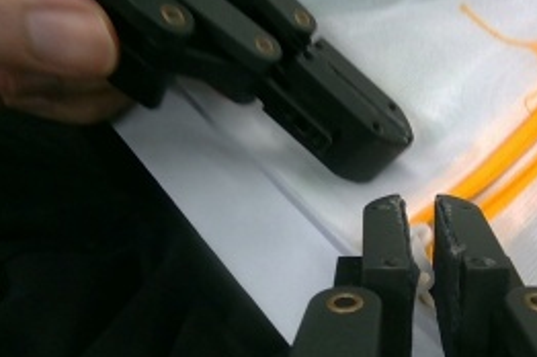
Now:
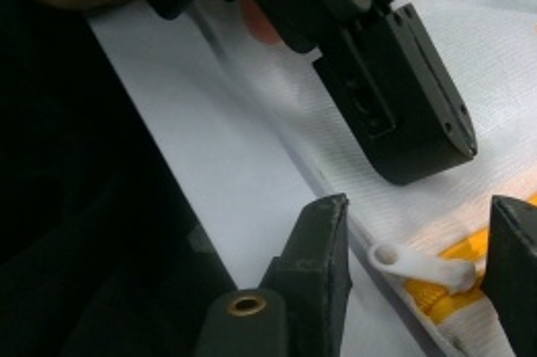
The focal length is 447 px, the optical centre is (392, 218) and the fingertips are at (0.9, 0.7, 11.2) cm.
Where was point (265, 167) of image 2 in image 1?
[257, 198]
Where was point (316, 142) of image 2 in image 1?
[290, 167]
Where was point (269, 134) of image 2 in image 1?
[255, 171]
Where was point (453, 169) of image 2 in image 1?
[401, 157]
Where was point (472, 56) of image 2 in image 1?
[410, 51]
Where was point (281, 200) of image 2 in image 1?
[275, 221]
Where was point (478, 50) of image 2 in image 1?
[415, 44]
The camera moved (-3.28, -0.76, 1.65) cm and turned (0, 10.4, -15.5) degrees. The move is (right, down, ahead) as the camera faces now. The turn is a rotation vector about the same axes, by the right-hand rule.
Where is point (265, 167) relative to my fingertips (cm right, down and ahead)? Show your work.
Same point in image 1: (257, 198)
Lens distortion: small
With the camera's turn undone = (257, 198) rotated by (0, -10.4, 15.5) degrees = (175, 147)
Parallax in x = 175 - 265 = -90 px
Pixels from centre = 175 - 392 = -217 px
Depth = (focal length * move right - pixels from centre * move ahead) / parallax = (447 * (-3.28) - (-217) * 1.65) / (-90) = (-1466.16 - (-358.05)) / (-90) = -1108.11 / (-90) = 12.3 cm
Right of the camera = (x - centre x) * depth / focal length = (265 - 392) * 12.3 / 447 = -3.5 cm
Down from the camera = (y - centre y) * depth / focal length = (167 - 218) * 12.3 / 447 = -1.4 cm
From the fingertips = (right, down, depth) - fingertips = (-3.5, -1.4, 12.3) - (0.9, 0.7, 11.2) = (-4.4, -2.1, 1.1) cm
Would closing now pinch that exact spot? no
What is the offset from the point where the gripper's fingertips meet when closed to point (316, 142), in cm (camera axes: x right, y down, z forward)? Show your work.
Same point in image 1: (290, 167)
Lens distortion: small
With the camera's turn undone = (290, 167) rotated by (0, -10.4, 15.5) degrees = (220, 126)
Parallax in x = 220 - 316 = -96 px
Pixels from centre = 220 - 392 = -172 px
Depth = (focal length * move right - pixels from centre * move ahead) / parallax = (447 * (-3.28) - (-172) * 1.65) / (-96) = (-1466.16 - (-283.8)) / (-96) = -1182.36 / (-96) = 12.3 cm
Right of the camera = (x - centre x) * depth / focal length = (316 - 392) * 12.3 / 447 = -2.1 cm
Down from the camera = (y - centre y) * depth / focal length = (142 - 218) * 12.3 / 447 = -2.1 cm
From the fingertips = (right, down, depth) - fingertips = (-2.1, -2.1, 12.3) - (0.9, 0.7, 11.2) = (-3.0, -2.8, 1.1) cm
Would closing now pinch that exact spot? no
